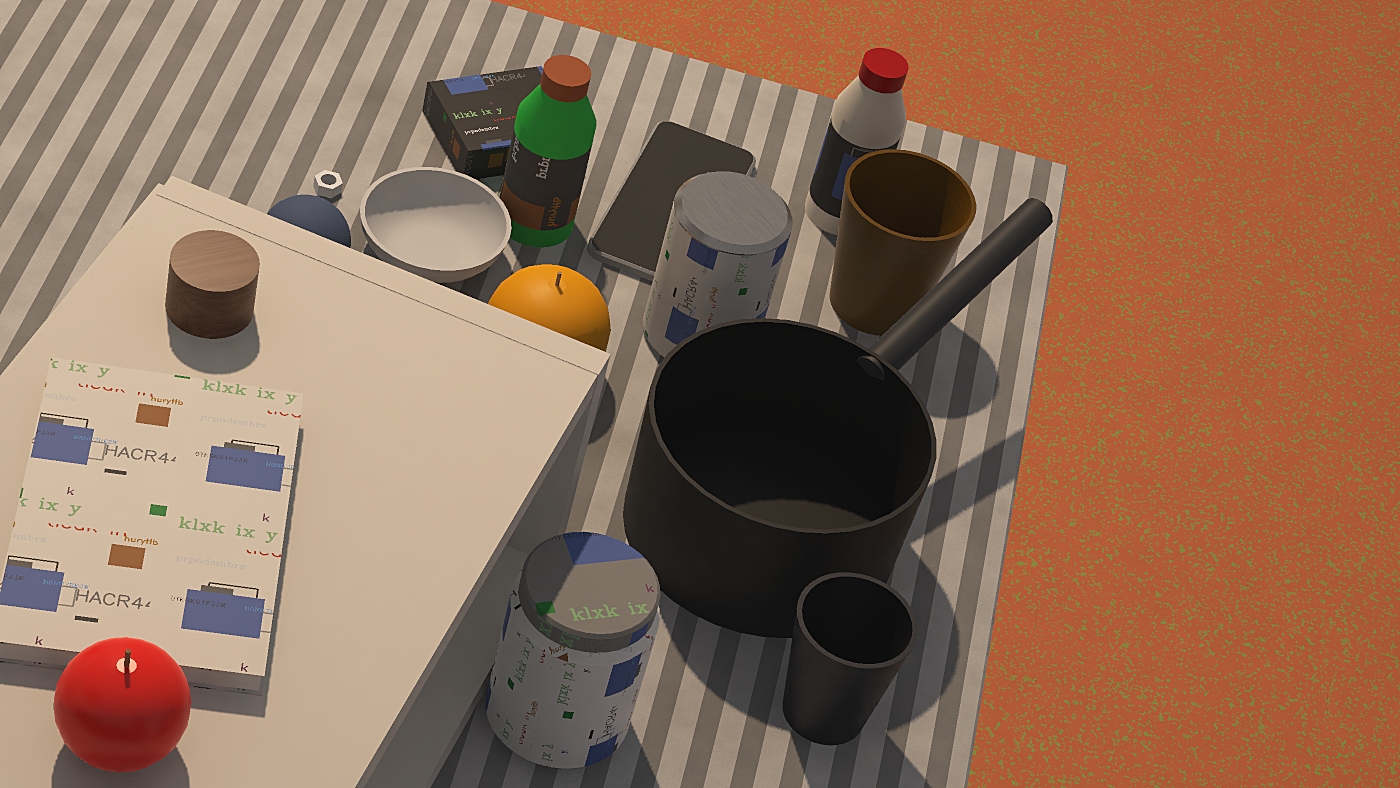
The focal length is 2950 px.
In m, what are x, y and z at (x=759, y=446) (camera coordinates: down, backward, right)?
(0.032, -1.810, 0.036)

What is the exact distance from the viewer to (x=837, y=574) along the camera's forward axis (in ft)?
5.384

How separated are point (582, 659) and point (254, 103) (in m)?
0.569

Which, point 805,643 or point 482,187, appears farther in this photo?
point 482,187

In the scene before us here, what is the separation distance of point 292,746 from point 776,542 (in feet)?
1.214

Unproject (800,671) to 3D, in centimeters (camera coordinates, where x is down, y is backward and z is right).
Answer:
(15.3, -162.6, 5.5)

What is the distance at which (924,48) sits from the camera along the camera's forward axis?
11.925 feet

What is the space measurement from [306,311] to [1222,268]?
205.5 cm

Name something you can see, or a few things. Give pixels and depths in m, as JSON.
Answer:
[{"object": "nut", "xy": [325, 180], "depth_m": 1.901}, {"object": "cylinder", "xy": [212, 284], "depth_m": 1.522}]

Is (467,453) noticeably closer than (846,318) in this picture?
Yes

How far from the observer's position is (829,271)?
194.2 cm

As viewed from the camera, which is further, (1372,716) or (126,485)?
(1372,716)

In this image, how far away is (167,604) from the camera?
4.576ft

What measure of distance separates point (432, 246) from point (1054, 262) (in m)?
1.630

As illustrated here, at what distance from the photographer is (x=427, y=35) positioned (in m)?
2.029

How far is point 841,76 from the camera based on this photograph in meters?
3.562

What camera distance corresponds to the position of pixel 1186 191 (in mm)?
3541

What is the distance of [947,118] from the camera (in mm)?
3546
